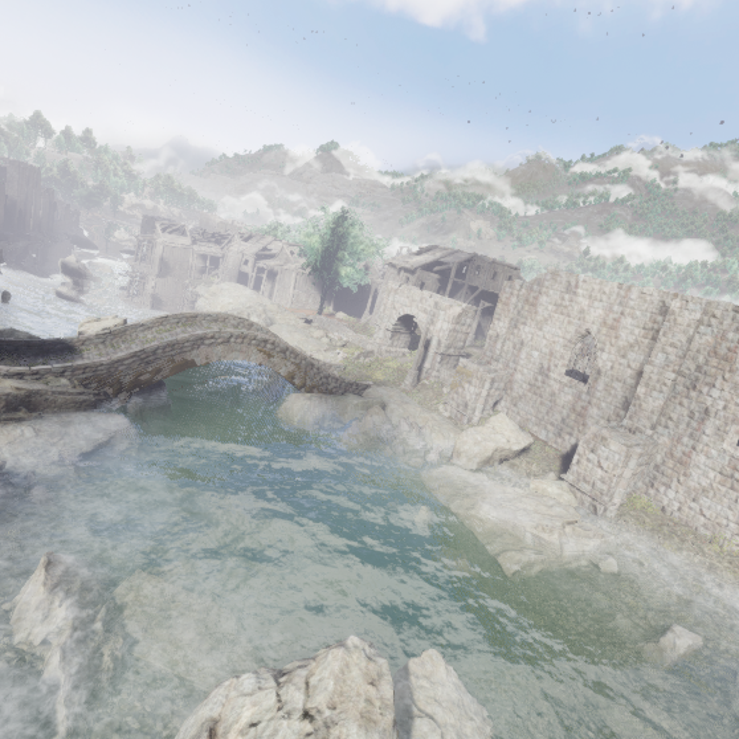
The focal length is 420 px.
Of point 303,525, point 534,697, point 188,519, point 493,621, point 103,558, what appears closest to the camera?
point 534,697

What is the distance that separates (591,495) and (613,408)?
5049 mm

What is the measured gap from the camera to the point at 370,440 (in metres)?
24.3

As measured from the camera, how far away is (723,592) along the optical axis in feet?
52.8

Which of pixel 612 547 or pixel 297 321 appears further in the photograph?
pixel 297 321

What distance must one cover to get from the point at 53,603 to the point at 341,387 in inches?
772

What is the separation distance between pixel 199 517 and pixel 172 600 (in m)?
4.20

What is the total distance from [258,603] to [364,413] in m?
14.1

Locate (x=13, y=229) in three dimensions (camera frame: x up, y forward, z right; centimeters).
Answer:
(2464, 7396, -6230)

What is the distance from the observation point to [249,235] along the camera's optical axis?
6945 centimetres

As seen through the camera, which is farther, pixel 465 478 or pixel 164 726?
pixel 465 478

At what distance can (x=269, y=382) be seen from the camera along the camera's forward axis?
94.4ft

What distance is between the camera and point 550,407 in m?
24.8

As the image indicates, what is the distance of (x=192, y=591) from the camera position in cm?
1224

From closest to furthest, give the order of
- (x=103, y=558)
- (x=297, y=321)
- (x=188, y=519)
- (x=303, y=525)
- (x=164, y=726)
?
(x=164, y=726)
(x=103, y=558)
(x=188, y=519)
(x=303, y=525)
(x=297, y=321)

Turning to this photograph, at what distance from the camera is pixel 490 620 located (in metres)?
14.0

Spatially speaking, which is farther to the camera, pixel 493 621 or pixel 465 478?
pixel 465 478

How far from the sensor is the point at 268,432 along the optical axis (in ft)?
76.8

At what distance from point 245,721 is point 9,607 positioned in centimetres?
692

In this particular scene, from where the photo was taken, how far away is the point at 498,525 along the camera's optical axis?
18009 mm

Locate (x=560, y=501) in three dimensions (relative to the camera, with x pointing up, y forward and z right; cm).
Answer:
(-611, 2002, 896)

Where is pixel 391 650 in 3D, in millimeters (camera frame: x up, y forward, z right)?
(-7913, 12390, 629)

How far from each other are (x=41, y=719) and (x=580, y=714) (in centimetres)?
1239
